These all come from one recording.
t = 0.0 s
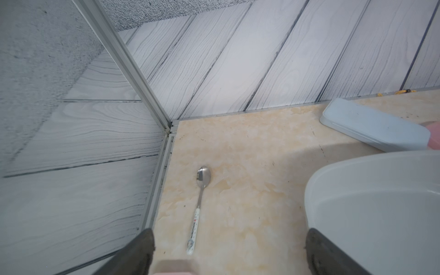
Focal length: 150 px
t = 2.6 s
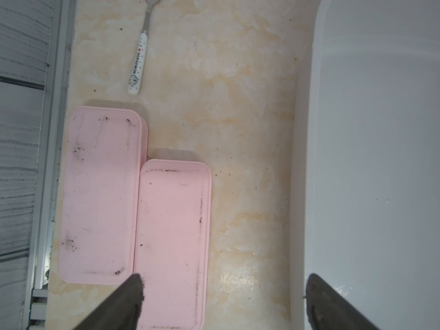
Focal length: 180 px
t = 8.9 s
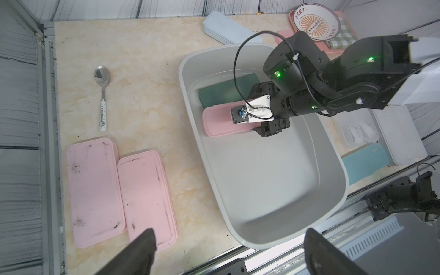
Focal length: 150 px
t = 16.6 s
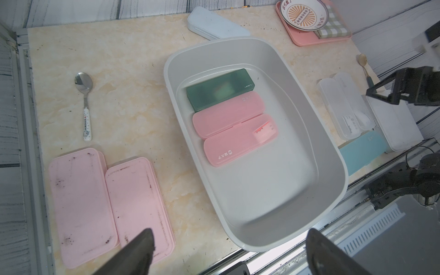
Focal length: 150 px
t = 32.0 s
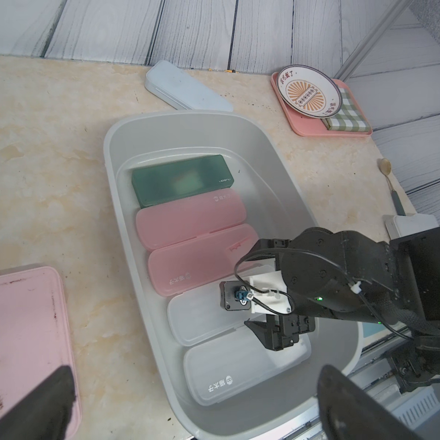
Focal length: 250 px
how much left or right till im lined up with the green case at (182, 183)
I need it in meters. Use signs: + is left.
0.010
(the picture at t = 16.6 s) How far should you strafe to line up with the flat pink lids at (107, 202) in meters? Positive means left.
0.235
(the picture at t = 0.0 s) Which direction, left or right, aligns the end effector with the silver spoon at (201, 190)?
left
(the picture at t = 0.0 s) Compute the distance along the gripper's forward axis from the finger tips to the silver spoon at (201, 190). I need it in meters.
0.210
